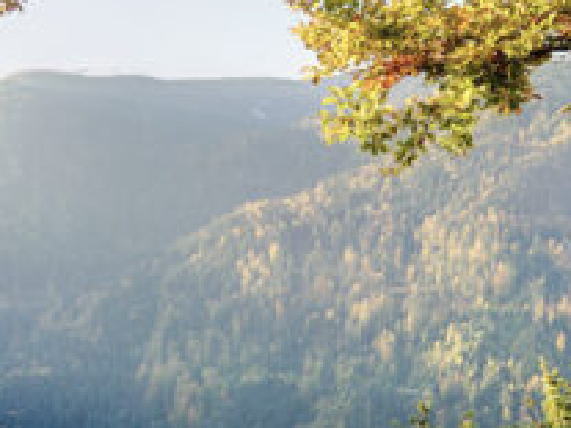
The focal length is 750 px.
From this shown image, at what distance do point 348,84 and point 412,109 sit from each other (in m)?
0.76

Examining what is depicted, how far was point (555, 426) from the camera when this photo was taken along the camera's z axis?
15.4 m

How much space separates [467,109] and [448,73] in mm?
490

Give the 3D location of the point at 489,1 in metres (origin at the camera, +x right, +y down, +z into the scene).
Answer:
(1.94, -1.97, 7.10)

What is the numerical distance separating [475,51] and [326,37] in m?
1.54

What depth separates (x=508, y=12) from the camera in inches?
277

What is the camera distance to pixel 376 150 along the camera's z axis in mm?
8034

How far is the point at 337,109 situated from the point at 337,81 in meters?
0.45

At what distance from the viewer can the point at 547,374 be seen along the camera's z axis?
17845mm

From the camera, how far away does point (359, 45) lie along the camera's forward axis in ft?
24.1

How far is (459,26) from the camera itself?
7278 mm

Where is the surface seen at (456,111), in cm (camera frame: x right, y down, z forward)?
(183, -106, 794)

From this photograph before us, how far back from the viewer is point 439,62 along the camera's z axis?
24.4 feet

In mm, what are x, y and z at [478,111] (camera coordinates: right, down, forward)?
(2168, -1115, 8329)

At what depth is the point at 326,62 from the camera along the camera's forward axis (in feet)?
25.3

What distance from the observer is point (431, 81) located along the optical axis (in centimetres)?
792
